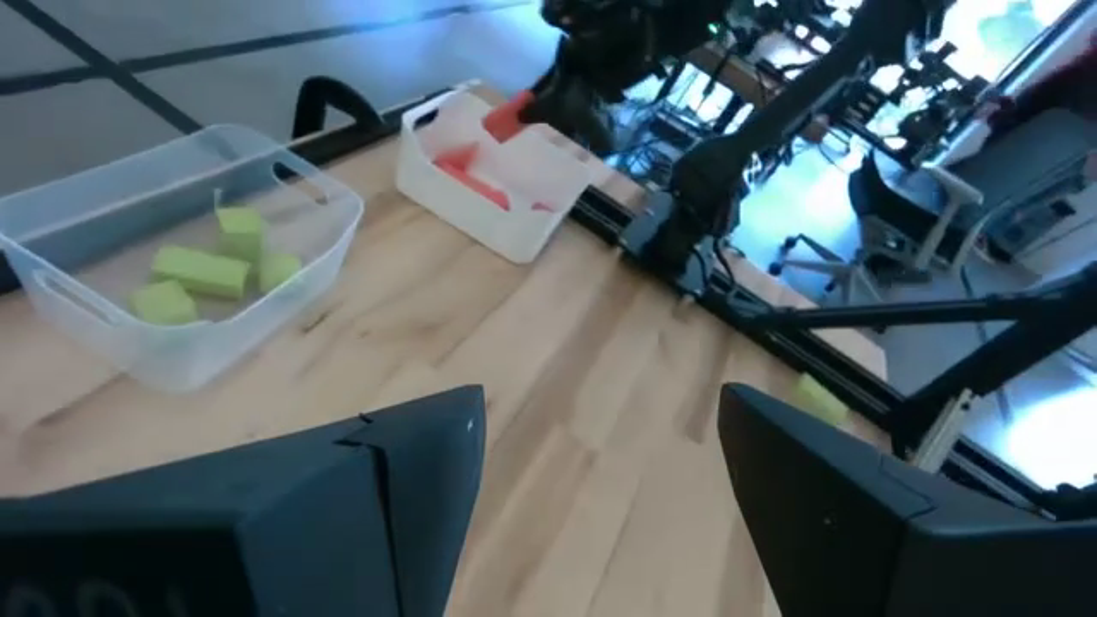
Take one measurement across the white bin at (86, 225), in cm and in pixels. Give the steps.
Physical size ≈ 16.9 cm
Opposite edges: (156, 150), (229, 365)
Size in the image = √((229 - 156)² + (365 - 150)²) = 227 px
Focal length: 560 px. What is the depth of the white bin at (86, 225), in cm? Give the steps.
Distance from the camera = focal length · physical size / size in the image = 560 · 16.9 / 227 = 41.7 cm
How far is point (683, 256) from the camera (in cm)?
69.4
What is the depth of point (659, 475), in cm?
49.8
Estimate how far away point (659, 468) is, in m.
0.50
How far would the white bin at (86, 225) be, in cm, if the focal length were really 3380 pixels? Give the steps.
Distance from the camera = focal length · physical size / size in the image = 3380 · 16.9 / 227 = 251.6 cm
